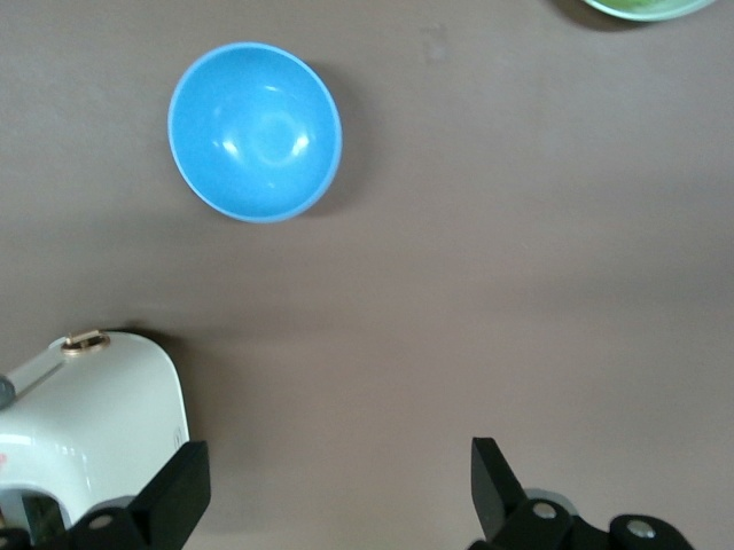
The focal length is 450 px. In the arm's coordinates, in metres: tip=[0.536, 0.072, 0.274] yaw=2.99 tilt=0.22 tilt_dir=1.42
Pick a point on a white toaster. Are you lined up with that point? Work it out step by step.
White toaster: at (92, 424)
Where the gripper would land: (359, 255)
Offset right in the picture: about -0.200 m
Offset up in the picture: about -0.090 m
Picture right, in the arm's axes = (cos(yaw), sin(yaw)) = (cos(2.99), sin(2.99)) = (-0.989, 0.151)
Picture up, in the arm's axes = (-sin(yaw), cos(yaw)) = (-0.151, -0.989)
Move = offset right * picture right + offset up * picture up = -0.200 * (-0.989, 0.151) + (-0.090) * (-0.151, -0.989) = (0.211, 0.059) m
Goal = tip + move = (0.536, 0.072) + (0.211, 0.059) = (0.747, 0.131) m
Distance to move = sqrt(0.211^2 + 0.059^2) = 0.219 m
Lined up (within 0.02 m)? 0.219 >= 0.02, so no
